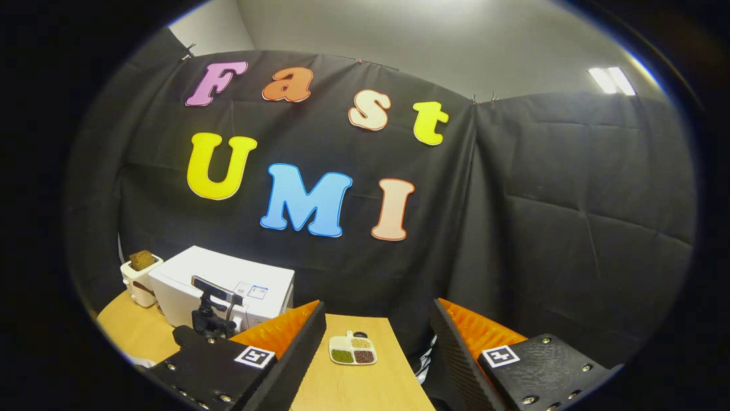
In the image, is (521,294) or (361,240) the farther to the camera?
(361,240)

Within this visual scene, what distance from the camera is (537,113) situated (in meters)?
0.603

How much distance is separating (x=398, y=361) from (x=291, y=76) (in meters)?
1.339

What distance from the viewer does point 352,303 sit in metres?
0.843

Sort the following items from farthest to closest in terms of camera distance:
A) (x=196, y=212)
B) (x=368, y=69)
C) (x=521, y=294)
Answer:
1. (x=368, y=69)
2. (x=196, y=212)
3. (x=521, y=294)

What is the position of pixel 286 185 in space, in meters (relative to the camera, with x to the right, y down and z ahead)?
(-0.304, -0.089, 0.779)

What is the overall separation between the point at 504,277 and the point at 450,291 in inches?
9.10

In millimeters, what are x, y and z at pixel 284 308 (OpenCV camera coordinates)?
(-219, 303, 472)

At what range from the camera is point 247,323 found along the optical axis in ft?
1.214

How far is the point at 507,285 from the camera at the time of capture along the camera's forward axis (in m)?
0.613

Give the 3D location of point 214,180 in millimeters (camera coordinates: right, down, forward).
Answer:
(-616, -122, 706)

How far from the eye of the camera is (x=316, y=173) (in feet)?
2.629

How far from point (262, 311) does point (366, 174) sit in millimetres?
655

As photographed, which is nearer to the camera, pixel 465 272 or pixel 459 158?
pixel 465 272

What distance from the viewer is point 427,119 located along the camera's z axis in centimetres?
89.6

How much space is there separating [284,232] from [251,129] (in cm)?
50.0

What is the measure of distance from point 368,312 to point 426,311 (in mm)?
279

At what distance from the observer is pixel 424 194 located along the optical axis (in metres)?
0.892

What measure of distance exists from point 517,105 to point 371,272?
1111 millimetres

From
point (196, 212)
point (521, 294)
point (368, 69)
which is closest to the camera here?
point (521, 294)

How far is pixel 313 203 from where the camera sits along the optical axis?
2.638 feet

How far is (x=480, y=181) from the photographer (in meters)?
0.825

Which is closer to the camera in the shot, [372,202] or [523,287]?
[523,287]
